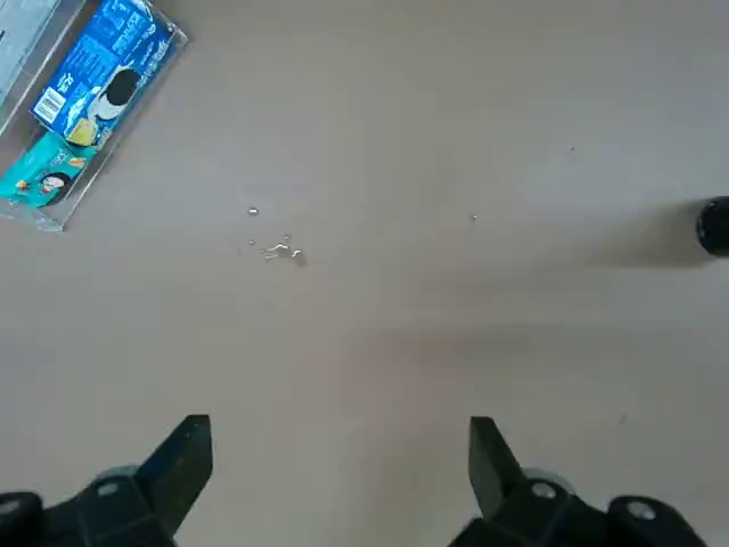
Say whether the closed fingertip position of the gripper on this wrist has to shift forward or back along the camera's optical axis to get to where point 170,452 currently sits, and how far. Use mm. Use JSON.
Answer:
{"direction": "back", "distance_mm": 40}

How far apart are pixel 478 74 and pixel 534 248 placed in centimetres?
24.5

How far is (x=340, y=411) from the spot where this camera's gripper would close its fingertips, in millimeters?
499

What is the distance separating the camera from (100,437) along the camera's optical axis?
0.63 meters

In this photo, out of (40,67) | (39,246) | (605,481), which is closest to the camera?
(40,67)

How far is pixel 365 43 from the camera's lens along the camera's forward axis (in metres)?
0.57

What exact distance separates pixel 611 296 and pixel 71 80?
0.74 metres

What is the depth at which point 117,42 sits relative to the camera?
50.7 centimetres

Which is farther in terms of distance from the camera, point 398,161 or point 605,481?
point 605,481

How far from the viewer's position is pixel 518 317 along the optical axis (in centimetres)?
62.0

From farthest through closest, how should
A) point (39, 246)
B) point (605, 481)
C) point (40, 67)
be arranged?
point (605, 481) → point (39, 246) → point (40, 67)

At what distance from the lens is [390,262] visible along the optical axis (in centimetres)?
60.9

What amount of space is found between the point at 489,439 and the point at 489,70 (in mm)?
573

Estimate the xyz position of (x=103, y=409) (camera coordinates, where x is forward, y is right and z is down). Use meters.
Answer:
(0.629, -0.378, 0.186)

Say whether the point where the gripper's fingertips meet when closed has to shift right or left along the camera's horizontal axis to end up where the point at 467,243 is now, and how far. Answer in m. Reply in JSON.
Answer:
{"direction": "right", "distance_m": 0.147}

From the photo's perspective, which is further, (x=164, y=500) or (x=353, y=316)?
(x=353, y=316)

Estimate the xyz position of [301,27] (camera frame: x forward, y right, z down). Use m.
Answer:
(0.569, -0.084, -0.327)

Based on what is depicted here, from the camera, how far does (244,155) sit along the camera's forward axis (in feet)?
1.93

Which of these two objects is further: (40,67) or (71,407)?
(71,407)

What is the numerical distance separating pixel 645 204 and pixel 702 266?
0.12 m

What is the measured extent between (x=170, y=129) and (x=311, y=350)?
35.3 centimetres

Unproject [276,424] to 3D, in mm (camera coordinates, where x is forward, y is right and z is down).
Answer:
(636, -130, 208)

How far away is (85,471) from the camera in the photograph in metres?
0.64

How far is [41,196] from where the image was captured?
0.56 m

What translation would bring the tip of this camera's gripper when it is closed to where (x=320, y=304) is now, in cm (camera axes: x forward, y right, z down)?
(45.9, -5.5, -1.6)

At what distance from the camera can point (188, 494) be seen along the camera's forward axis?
0.13m

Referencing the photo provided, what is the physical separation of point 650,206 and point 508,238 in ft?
0.66
